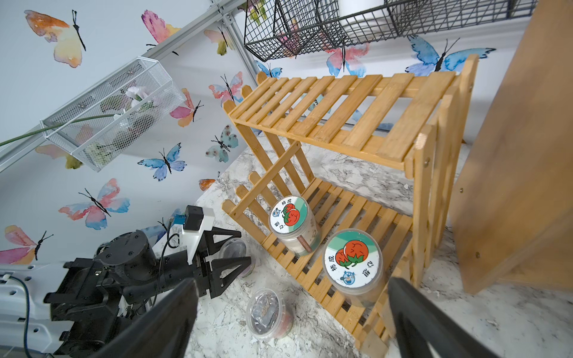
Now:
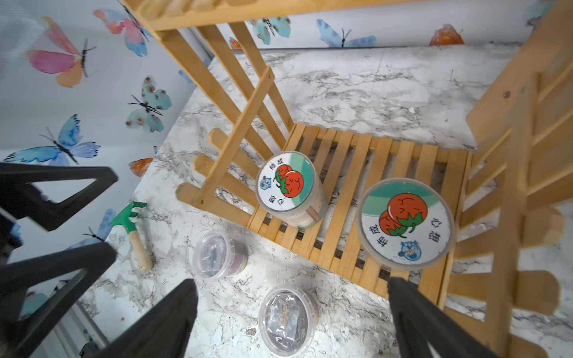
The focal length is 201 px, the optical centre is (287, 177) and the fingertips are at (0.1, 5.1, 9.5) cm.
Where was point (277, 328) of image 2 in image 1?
[258, 316]
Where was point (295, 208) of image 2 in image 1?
[288, 233]
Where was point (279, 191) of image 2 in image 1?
[283, 220]
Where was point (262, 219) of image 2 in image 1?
[273, 241]
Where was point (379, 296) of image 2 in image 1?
[340, 324]
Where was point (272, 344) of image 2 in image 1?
[251, 325]
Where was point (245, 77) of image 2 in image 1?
[279, 144]
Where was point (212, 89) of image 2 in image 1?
[257, 149]
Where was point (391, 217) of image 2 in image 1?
[344, 254]
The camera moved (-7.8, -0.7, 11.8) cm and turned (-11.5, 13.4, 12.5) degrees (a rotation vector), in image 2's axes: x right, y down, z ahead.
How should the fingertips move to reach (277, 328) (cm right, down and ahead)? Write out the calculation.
Match in image 1: (258, 316)
Lens distortion: small
With the camera's turn undone = (258, 316) rotated by (11.5, -13.4, -12.5) degrees = (239, 275)
Shift in y = 275 − 328 = -53 px
Pixels from centre = 275 − 177 = 98 px
Depth = (focal length × move down − pixels from centre × move ahead) / shift = (201 × (-0.7) − 98 × 11.8) / (-53) = (-140.7 − 1156.4) / (-53) = -1297.1 / (-53) = 24.5 cm
Right of the camera ≈ -1.3 cm
Down from the camera ≈ 17.2 cm
Offset = (right, down, depth) − fingertips = (-1.3, 17.2, 24.5) − (0.1, 5.1, 9.5) = (-1.4, 12.1, 15.0) cm
If I closed now, would that point be between the fingertips? no
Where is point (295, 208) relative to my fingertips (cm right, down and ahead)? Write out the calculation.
Match in image 1: (288, 233)
Lens distortion: small
With the camera's turn undone = (288, 233) rotated by (11.5, -13.4, -12.5) degrees = (249, 196)
Shift in x = 249 − 295 = -46 px
Pixels from centre = 249 − 287 = -38 px
Depth = (focal length × move right − pixels from centre × move ahead) / shift = (201 × (-7.8) − (-38) × 11.8) / (-46) = (-1567.8 − (-448.4)) / (-46) = -1119.4 / (-46) = 24.3 cm
Right of the camera ≈ 0.9 cm
Down from the camera ≈ 3.5 cm
Offset = (right, down, depth) − fingertips = (0.9, 3.5, 24.3) − (0.1, 5.1, 9.5) = (0.8, -1.6, 14.8) cm
If I closed now, would that point be between the fingertips? no
